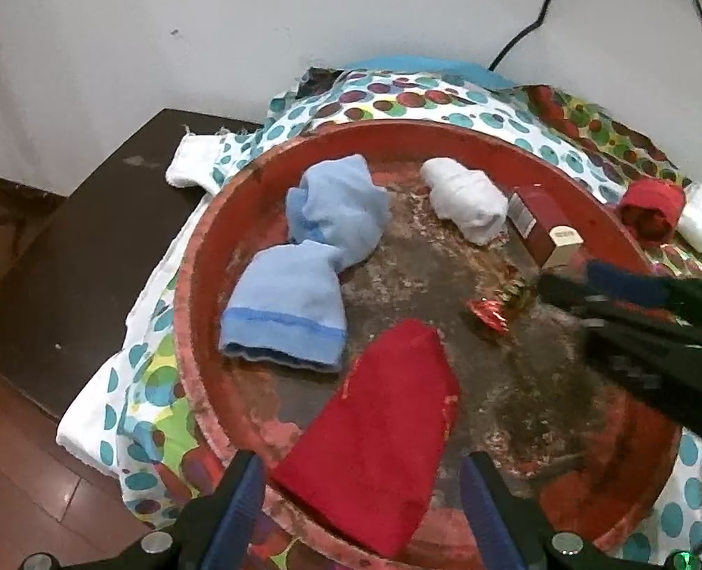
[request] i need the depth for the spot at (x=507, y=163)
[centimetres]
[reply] 33.0 centimetres
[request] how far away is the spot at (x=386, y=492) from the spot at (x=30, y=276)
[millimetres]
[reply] 496 millimetres
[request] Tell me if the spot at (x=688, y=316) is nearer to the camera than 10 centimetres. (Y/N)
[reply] N
